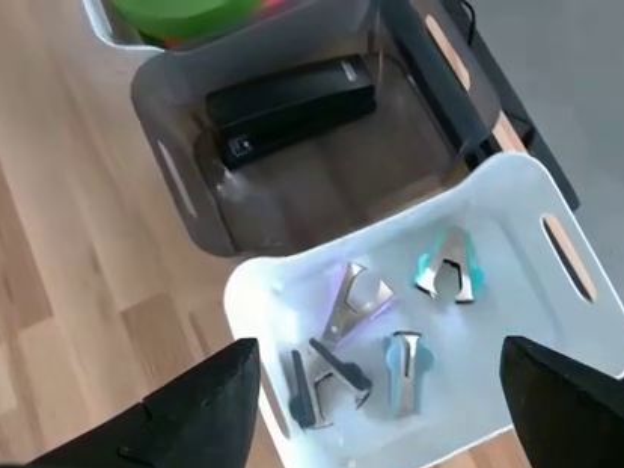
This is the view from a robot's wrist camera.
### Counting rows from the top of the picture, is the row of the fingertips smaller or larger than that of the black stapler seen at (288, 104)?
The row number is larger for the fingertips.

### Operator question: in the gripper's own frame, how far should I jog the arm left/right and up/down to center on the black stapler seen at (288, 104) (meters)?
In the gripper's own frame, pointing the fingers straight at the black stapler seen at (288, 104) calls for a shift of 0.047 meters left and 0.046 meters up.

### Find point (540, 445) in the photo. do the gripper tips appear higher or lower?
The gripper tips are higher in the photo.

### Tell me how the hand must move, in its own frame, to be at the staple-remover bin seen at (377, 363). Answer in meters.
Move 0.013 meters right, 0.115 meters down and 0.187 meters forward.

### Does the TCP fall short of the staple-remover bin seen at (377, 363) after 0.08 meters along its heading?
yes

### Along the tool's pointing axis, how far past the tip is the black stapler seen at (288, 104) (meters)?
Estimated 0.247 meters.

